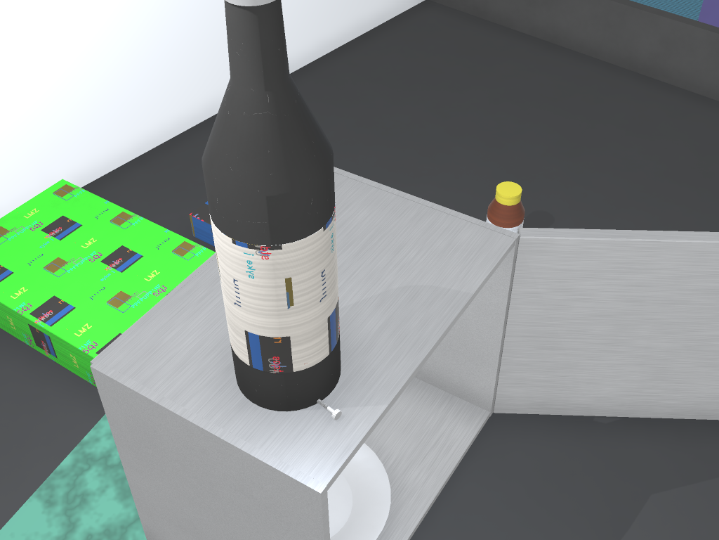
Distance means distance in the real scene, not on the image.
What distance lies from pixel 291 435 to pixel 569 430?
1.304 ft

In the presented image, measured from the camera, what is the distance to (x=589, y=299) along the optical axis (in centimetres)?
77.4

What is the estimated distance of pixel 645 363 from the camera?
0.83 metres

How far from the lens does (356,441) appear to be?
573mm

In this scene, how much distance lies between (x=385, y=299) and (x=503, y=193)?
0.38 metres

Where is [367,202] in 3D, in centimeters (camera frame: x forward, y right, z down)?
(76.8, 0.7, -6.0)

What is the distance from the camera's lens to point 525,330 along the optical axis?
80.5 cm

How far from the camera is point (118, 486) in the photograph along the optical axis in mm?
828

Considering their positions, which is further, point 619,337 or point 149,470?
point 619,337

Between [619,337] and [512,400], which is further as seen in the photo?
[512,400]

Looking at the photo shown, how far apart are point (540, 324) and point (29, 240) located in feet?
2.00

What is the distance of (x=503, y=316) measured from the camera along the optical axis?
79.1 cm

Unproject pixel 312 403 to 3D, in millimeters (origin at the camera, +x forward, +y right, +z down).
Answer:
(595, -33, 93)

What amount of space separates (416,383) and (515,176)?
414mm

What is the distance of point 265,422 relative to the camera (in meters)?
0.59

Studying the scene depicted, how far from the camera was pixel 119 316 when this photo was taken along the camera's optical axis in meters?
0.92

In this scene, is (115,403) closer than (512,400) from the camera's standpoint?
Yes
